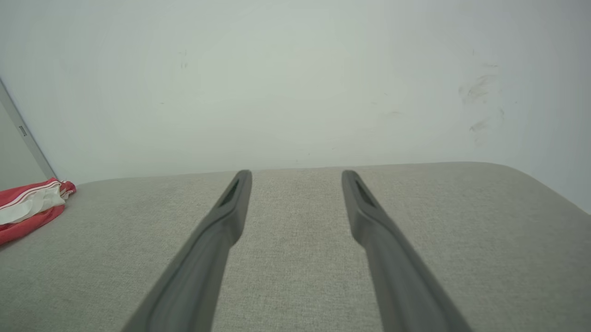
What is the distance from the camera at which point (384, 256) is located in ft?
0.222

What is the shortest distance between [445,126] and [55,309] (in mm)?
797

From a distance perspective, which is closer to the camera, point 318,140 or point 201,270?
point 201,270

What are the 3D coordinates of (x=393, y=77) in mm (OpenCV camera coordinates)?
(243, -212, 546)

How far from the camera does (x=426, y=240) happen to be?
0.885 feet

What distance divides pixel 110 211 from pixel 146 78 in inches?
16.07

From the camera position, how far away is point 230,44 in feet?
1.860

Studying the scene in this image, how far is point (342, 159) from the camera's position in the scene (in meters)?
0.657

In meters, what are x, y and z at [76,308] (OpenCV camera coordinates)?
(-0.249, 0.166, 0.241)

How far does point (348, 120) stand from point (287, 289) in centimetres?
47.3

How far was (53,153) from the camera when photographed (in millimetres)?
821

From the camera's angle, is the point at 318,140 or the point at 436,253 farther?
the point at 318,140

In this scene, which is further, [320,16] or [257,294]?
[320,16]

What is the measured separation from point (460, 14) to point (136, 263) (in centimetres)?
75.4

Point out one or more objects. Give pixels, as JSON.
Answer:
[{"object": "garment", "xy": [27, 207]}]

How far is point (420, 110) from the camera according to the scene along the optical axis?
56.8 cm

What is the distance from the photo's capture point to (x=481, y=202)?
32.2 centimetres

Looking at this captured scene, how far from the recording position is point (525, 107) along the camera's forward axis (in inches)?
20.81
